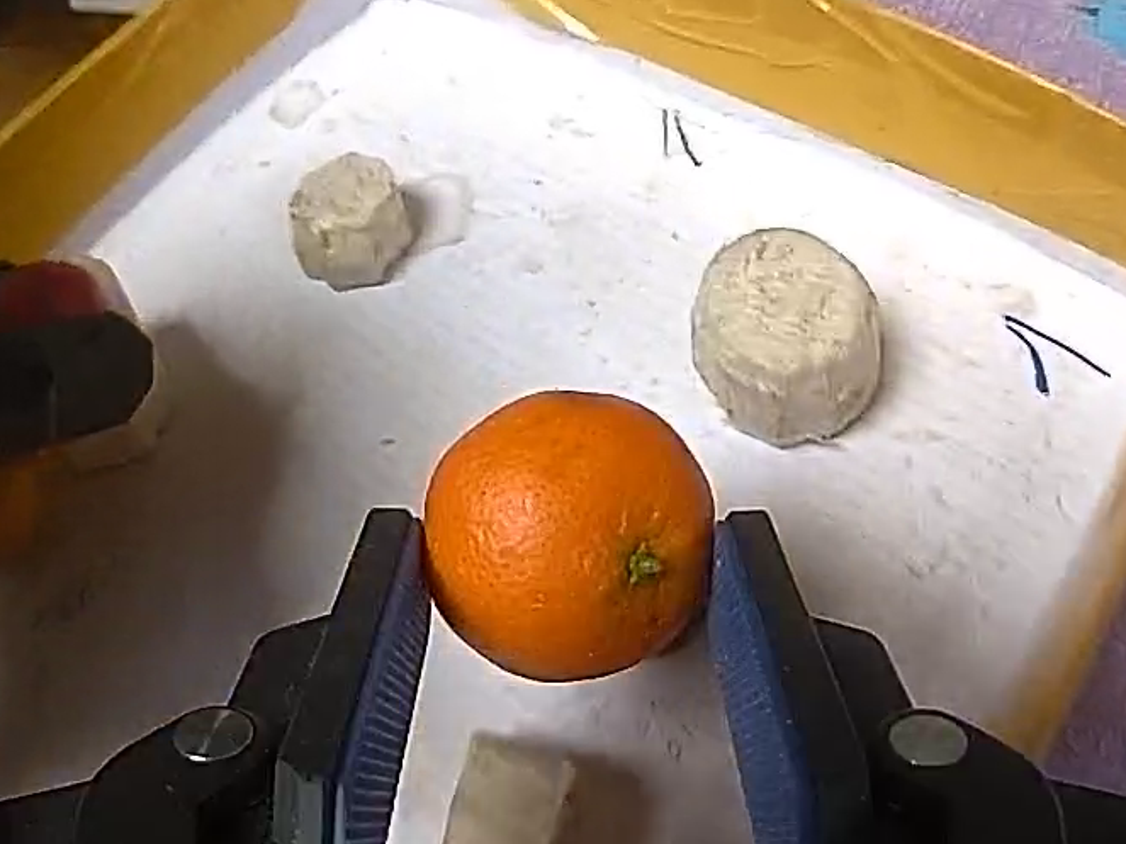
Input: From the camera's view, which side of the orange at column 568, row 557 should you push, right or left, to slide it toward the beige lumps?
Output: Left.
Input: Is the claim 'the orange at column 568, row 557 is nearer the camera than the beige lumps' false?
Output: No.
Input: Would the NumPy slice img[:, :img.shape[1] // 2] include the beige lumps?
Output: No.
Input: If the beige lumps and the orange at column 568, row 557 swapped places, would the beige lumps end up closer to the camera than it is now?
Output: Yes.
